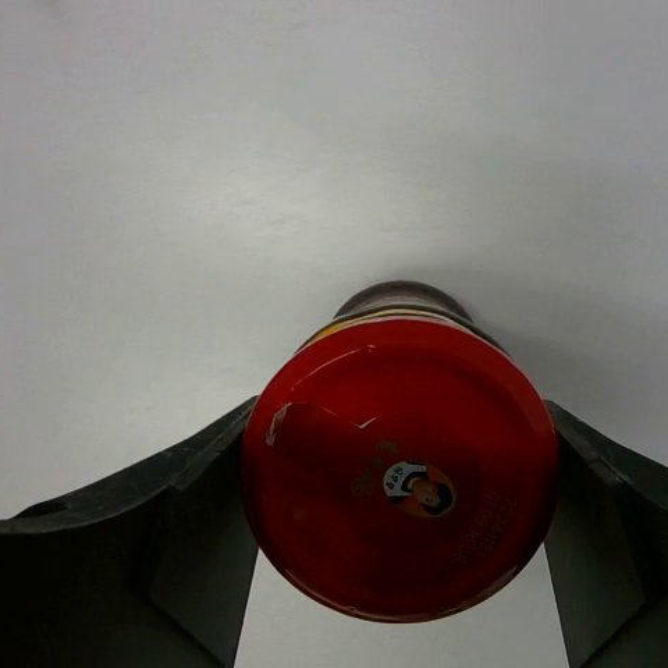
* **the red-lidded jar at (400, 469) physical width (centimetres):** 6
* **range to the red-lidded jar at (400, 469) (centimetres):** 11
